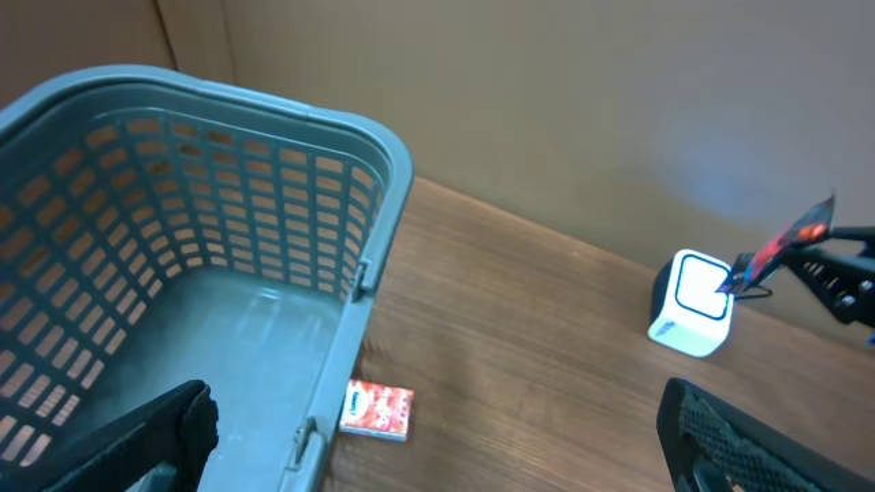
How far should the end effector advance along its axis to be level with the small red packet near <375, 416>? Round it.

11 inches

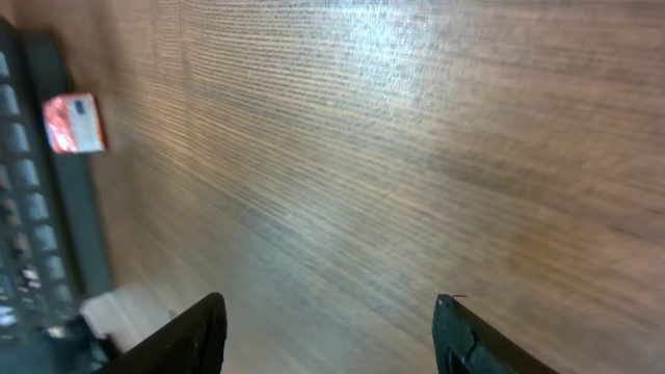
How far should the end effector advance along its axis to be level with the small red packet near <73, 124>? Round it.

9 inches

